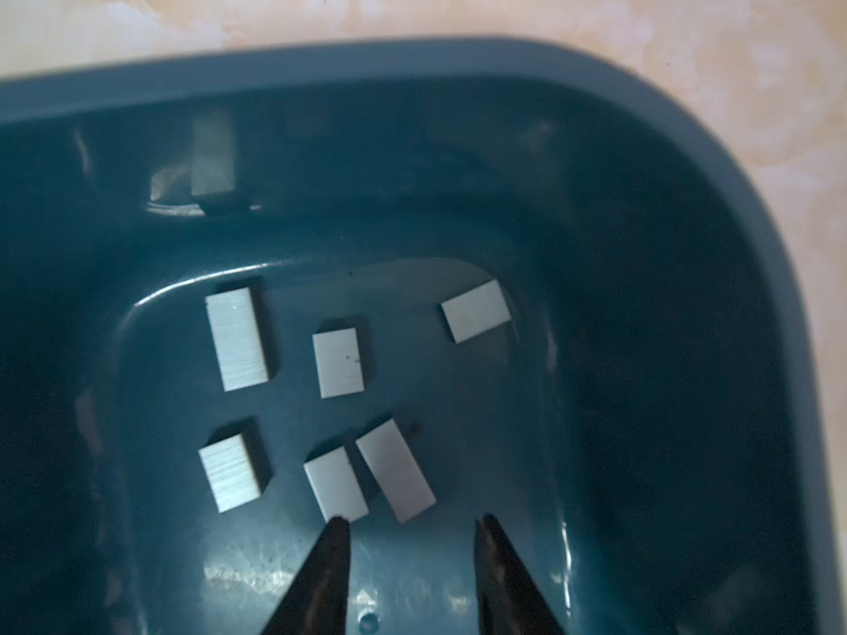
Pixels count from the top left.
the dark teal tray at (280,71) lateral side vs the fingertips:
Left
the strip horizontal side vs hand:
Left
the dark teal tray height off gripper centerline, wrist view:
Up by 9.2 centimeters
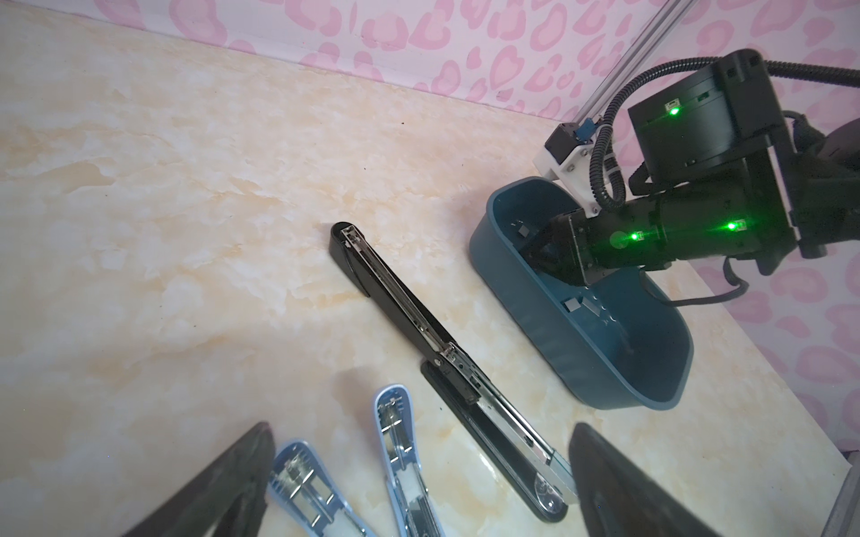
the black stapler at (395,298) lateral side vs the fingertips:
Left
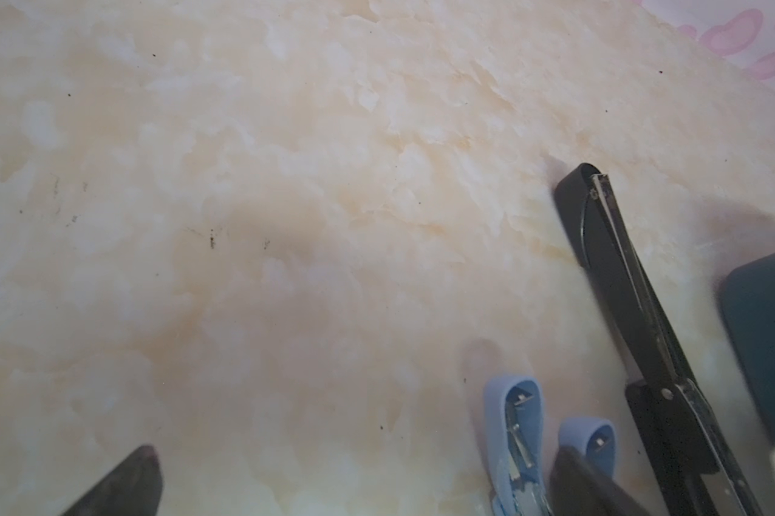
the small light-blue plastic stapler at (515,428) lateral side vs the fingertips:
Right
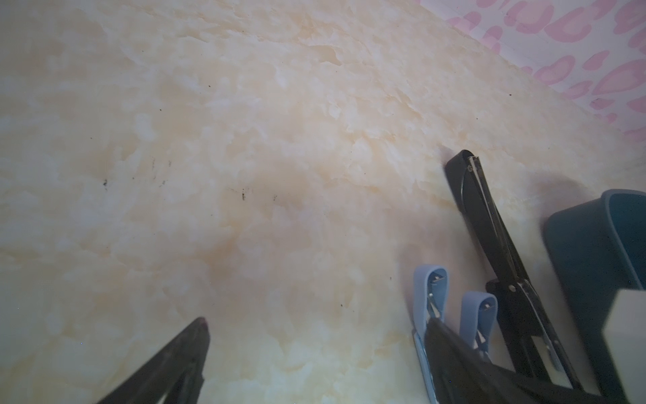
the staplers at (429,290) lateral side vs the fingertips:
Right
